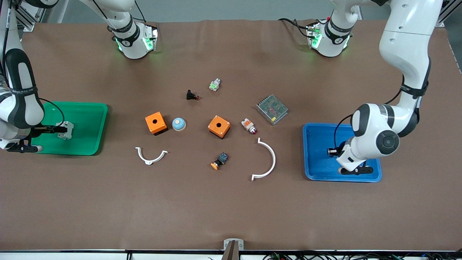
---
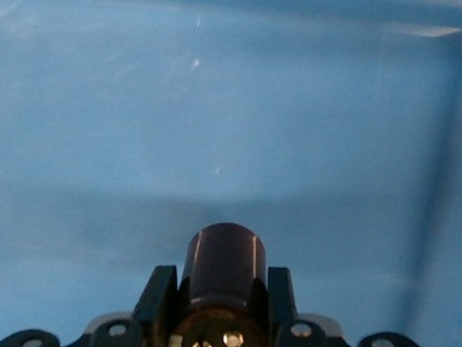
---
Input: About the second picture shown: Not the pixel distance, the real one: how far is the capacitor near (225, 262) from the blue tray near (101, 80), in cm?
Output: ~8.9 centimeters
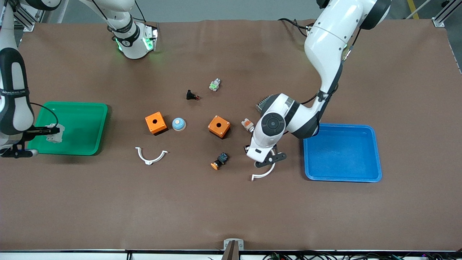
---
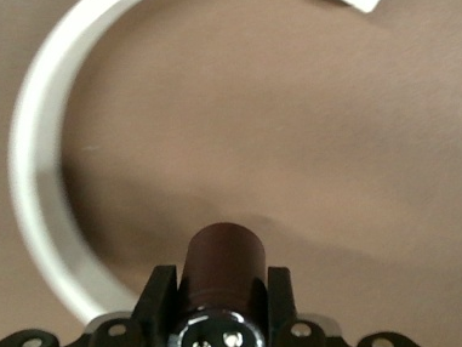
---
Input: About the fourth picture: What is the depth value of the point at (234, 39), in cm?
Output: ~17.4 centimeters
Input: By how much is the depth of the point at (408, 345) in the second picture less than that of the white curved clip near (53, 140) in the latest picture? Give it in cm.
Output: 6.1 centimeters
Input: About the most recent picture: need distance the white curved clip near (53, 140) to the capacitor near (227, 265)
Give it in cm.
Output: ~8.0 centimeters
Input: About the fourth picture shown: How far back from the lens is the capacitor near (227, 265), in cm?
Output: ~14.7 centimeters
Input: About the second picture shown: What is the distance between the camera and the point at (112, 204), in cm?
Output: ~20.5 centimeters
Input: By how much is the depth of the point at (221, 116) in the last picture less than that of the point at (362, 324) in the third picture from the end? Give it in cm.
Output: 4.2 centimeters
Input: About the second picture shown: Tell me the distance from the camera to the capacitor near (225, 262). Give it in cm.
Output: ~14.8 centimeters
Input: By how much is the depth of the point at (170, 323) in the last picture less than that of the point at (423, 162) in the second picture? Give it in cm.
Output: 4.6 centimeters
